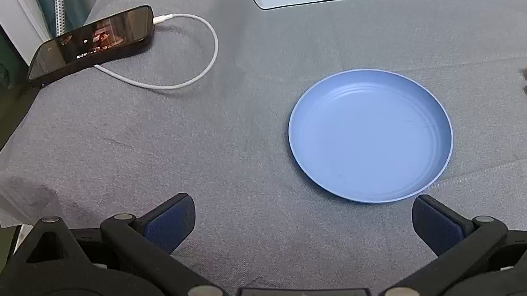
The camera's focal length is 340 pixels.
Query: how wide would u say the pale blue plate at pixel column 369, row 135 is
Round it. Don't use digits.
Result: Twenty centimetres.
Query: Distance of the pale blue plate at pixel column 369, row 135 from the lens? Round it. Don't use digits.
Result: Forty centimetres.
